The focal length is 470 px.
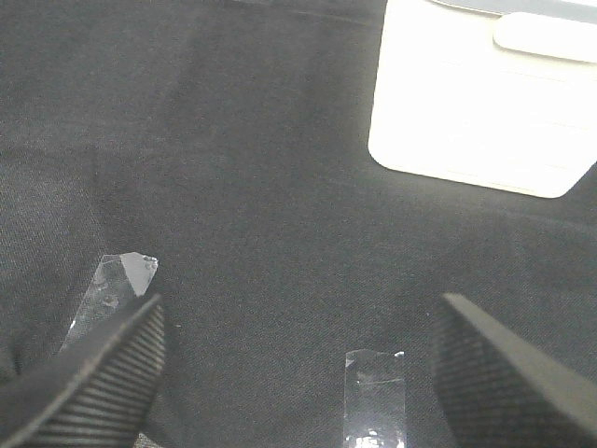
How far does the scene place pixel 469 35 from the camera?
0.35m

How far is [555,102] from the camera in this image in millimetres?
371

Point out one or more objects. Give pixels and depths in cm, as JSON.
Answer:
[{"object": "black table cloth", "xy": [262, 168], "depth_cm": 47.4}]

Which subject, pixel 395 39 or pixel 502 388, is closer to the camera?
pixel 502 388

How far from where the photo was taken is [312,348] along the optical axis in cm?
36.2

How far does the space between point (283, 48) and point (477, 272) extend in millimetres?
371

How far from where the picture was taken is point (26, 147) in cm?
47.3

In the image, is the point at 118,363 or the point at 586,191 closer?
the point at 118,363

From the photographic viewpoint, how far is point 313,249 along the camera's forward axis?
1.369 ft

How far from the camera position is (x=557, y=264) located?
0.42 meters

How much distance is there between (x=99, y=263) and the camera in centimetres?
39.7

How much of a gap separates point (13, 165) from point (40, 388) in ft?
1.49

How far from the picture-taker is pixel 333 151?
1.620ft

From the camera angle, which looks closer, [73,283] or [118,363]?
[118,363]

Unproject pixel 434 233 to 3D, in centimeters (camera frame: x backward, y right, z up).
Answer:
(-43.4, 12.6, -2.4)

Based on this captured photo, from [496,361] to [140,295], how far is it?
1.108 feet

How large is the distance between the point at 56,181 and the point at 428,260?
354 millimetres

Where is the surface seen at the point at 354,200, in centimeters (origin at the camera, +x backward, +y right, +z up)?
(-45.5, 5.5, 0.8)
